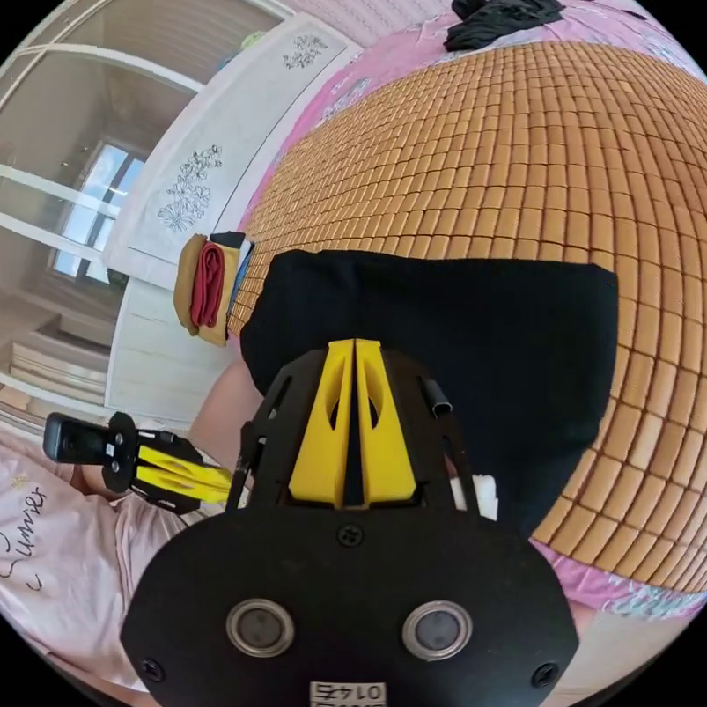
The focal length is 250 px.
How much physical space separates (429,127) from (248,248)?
696mm

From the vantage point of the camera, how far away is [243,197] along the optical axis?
1.03 m

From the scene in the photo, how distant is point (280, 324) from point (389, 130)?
20.43 inches

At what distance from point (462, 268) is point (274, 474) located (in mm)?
266

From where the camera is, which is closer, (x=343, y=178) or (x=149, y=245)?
(x=343, y=178)

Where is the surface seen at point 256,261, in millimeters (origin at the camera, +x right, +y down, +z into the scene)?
(-332, -313, 769)

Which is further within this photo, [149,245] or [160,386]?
[160,386]

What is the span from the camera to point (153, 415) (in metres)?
1.25

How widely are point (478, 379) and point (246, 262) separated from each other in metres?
0.85

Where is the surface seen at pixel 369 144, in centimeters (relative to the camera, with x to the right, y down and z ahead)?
(3.9, -50.5, 46.9)

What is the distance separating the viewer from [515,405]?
0.19 meters

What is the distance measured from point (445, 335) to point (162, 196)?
1354 millimetres

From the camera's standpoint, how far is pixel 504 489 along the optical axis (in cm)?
17.8

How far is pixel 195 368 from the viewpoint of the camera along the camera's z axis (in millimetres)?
1371

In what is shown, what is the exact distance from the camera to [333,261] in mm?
384

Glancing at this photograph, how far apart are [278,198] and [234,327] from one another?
52.1 cm

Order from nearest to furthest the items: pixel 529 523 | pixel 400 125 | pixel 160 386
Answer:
pixel 529 523
pixel 400 125
pixel 160 386

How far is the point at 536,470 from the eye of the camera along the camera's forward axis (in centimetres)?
16.4

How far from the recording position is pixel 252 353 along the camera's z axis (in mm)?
508

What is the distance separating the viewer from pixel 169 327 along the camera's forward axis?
1185 mm

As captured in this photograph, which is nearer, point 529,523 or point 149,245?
point 529,523

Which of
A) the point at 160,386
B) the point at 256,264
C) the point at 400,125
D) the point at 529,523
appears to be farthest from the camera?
the point at 160,386

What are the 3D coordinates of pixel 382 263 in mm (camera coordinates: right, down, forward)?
(40, -124, 327)
